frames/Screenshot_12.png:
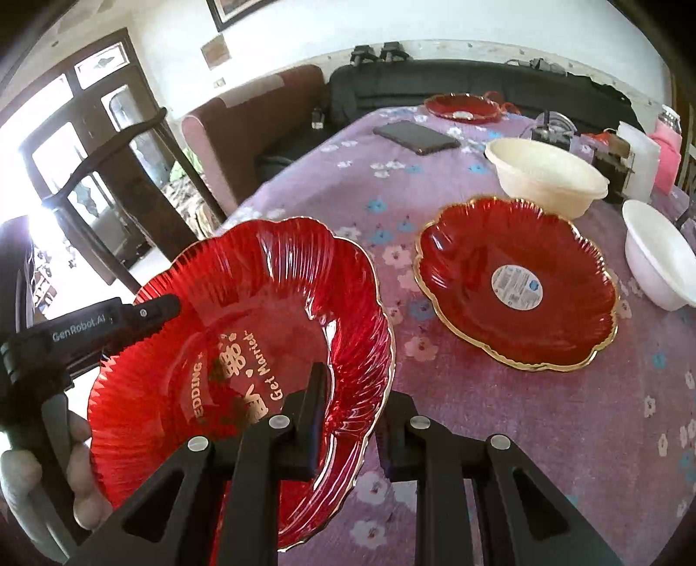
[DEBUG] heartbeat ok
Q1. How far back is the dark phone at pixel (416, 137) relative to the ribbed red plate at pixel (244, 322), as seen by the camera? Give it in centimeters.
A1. 17.5 centimetres

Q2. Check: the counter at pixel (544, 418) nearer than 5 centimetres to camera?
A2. no

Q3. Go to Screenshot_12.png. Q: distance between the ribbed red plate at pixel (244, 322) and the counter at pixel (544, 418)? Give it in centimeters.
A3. 20.7 centimetres

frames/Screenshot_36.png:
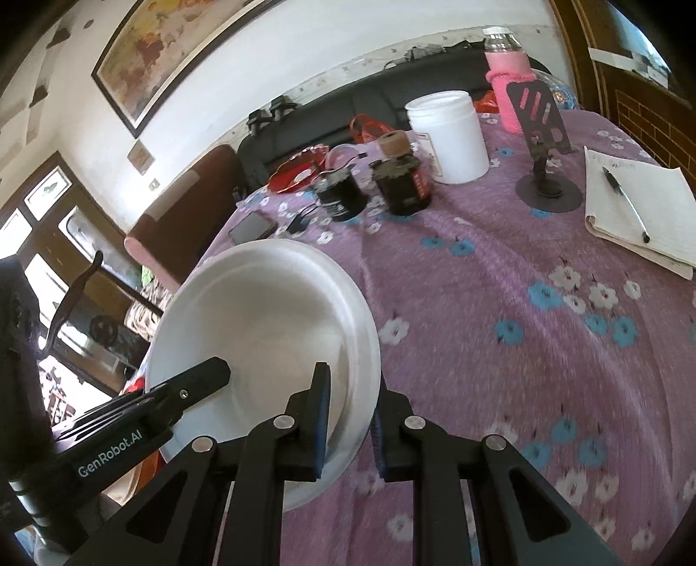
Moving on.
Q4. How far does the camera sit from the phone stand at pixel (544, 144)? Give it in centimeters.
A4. 17.0 centimetres

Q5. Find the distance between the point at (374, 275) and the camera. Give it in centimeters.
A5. 25.5 centimetres

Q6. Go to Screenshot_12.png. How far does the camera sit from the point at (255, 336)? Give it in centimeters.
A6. 17.4 centimetres

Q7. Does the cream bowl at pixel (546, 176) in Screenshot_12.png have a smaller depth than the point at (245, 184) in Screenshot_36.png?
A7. yes

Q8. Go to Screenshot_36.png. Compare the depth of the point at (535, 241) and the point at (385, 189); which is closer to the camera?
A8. the point at (535, 241)

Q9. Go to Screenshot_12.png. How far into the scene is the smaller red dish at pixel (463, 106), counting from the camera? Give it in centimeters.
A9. 42.6 centimetres

